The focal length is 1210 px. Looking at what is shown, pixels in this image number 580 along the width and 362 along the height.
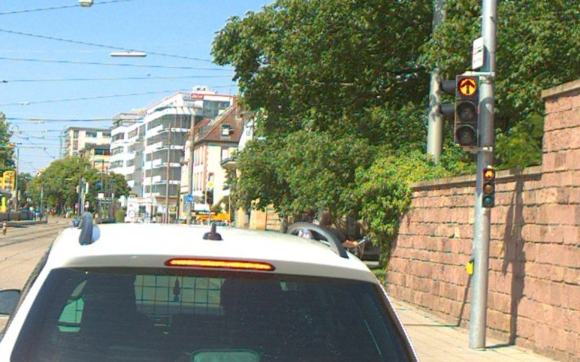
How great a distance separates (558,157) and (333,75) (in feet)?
42.7

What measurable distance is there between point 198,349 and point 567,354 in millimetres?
10425

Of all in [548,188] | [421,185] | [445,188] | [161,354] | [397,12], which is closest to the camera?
[161,354]

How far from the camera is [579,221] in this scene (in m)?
13.5

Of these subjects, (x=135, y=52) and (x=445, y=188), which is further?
(x=135, y=52)

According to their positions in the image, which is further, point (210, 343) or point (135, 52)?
point (135, 52)

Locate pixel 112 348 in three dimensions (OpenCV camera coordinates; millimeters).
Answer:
(-546, 490, 3689)

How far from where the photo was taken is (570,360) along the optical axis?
13.5 metres

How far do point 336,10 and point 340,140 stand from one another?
12.9 meters

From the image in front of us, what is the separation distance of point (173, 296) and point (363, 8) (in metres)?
20.9

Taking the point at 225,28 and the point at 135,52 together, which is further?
the point at 135,52

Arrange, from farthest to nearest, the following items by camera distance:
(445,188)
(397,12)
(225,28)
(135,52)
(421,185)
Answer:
(135,52)
(225,28)
(397,12)
(421,185)
(445,188)

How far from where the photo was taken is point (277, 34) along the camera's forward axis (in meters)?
26.1

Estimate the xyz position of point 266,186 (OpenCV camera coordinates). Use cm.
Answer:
(-105, 24, 5272)

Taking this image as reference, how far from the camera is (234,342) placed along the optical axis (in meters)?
3.78

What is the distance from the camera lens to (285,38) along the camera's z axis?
25743mm

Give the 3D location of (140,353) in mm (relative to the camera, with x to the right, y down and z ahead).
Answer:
(-458, 506, 3701)

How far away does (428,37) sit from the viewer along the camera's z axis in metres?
27.8

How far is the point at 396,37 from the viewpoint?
26466 millimetres

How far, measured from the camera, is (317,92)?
97.4 feet

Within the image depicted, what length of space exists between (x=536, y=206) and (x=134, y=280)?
465 inches

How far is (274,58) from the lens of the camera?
2597 centimetres

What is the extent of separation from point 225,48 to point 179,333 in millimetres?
24635
